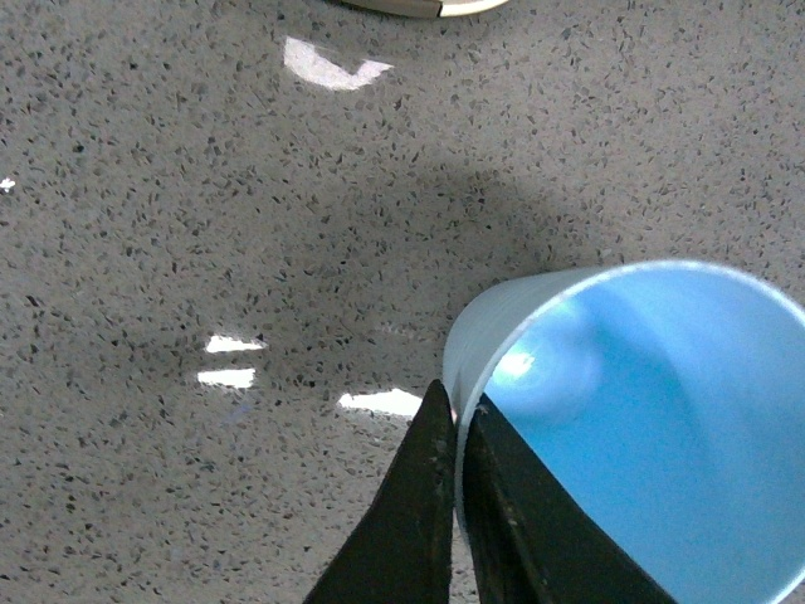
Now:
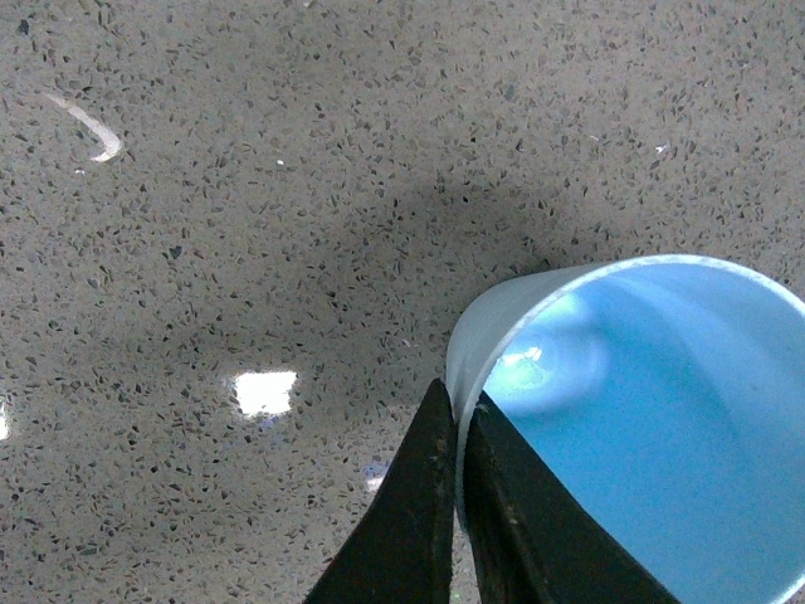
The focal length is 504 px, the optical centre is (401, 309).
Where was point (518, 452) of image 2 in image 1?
on the gripper
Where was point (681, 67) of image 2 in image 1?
out of view
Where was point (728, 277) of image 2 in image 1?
moved
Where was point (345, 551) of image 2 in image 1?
on the gripper
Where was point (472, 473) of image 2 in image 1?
on the gripper
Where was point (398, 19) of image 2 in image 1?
out of view
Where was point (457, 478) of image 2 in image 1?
on the gripper
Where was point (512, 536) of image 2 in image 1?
on the gripper
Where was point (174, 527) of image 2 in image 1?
hidden
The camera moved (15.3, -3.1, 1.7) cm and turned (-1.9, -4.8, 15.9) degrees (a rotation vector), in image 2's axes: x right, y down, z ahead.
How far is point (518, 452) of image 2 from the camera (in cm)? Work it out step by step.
Match in image 1: it moves with the camera, so can't triangulate
Depth by eye ~ 7.8 cm
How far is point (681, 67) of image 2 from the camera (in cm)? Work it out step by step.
Match in image 1: out of view, so can't triangulate
Depth by eye ~ 17.3 cm
